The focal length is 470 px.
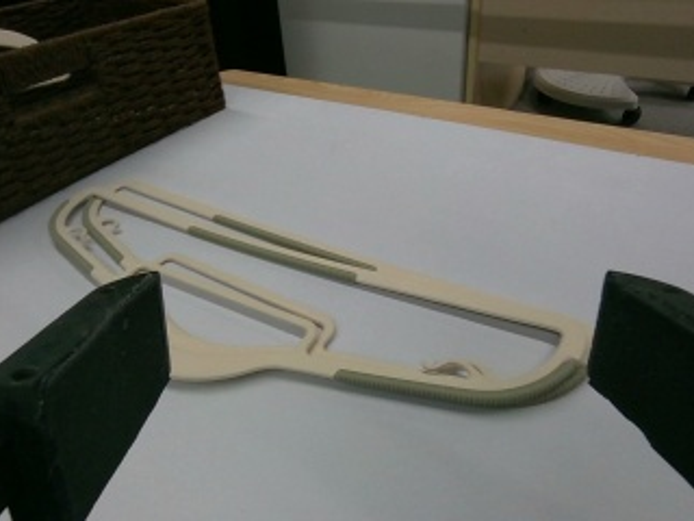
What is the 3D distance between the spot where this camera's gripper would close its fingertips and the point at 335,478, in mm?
131

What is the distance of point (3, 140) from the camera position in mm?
380

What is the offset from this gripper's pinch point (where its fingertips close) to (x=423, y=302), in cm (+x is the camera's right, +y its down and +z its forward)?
(4.1, 1.7, 17.6)

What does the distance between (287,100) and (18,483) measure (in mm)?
552

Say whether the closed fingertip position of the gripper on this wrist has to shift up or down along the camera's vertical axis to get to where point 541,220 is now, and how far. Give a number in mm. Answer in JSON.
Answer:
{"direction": "up", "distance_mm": 37}

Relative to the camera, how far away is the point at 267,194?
1.315 ft

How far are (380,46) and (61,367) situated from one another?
1688 millimetres

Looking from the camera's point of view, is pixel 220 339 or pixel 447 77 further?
pixel 447 77

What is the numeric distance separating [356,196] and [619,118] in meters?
1.696

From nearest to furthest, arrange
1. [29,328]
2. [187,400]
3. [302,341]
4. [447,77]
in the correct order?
[187,400] < [302,341] < [29,328] < [447,77]

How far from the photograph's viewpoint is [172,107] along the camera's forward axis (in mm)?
502

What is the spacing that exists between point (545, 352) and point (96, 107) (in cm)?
43.3

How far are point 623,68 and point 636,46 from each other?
5.9cm

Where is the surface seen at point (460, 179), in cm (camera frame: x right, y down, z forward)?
(9.4, -6.8, 39.3)

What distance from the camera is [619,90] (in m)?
1.681

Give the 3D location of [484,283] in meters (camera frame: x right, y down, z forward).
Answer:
(0.086, 0.014, 0.297)

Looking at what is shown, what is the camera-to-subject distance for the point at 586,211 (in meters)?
0.343

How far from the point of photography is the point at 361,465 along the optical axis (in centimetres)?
21.2

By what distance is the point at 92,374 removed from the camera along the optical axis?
6.9 centimetres

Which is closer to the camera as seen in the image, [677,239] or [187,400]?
[187,400]

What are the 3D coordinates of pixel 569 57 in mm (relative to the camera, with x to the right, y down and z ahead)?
(622, -568, 1328)

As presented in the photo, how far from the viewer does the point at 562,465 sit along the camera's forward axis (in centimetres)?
20.5

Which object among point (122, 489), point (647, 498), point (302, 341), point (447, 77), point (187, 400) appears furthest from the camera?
point (447, 77)

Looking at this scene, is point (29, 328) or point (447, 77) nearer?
point (29, 328)

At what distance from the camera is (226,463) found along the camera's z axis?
0.716ft

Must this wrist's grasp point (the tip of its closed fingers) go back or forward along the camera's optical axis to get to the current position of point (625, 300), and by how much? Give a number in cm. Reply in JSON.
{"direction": "back", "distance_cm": 2.7}

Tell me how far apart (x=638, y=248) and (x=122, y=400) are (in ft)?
1.067
